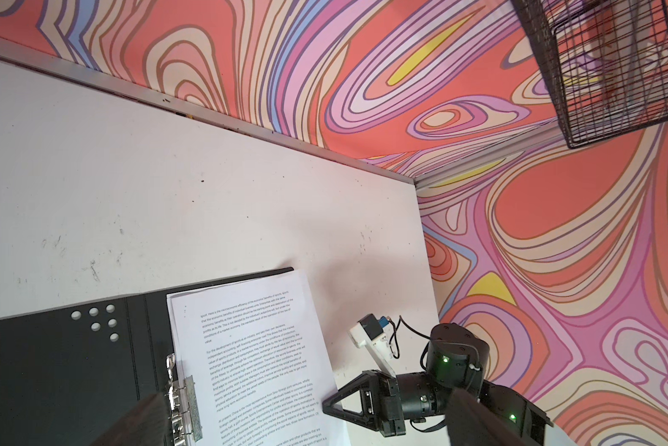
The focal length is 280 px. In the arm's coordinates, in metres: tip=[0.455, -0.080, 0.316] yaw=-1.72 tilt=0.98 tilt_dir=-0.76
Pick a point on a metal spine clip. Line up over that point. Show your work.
Metal spine clip: pixel (181, 388)
Spot straight below the gripper: (122, 363)
Offset right in the image ≈ 0.067 m
Offset up in the image ≈ -0.031 m
Image right, in the arm's axes = (cos(yaw), sin(yaw)) = (cos(-1.72), sin(-1.72)) = (-0.149, -0.989)
Image up, in the arm's axes = (-sin(yaw), cos(yaw)) = (0.989, -0.149)
Move = offset right × image right + offset up × image up = 0.067 × (-0.149, -0.989) + (-0.031) × (0.989, -0.149) = (-0.041, -0.062) m
Goal = tip + move = (0.455, -0.080) + (-0.041, -0.062) = (0.414, -0.142) m
Distance to move = √((-0.041)² + (-0.062)²) = 0.074 m
Lined up before the move (within 0.02 m)? 0.074 ≥ 0.02, so no
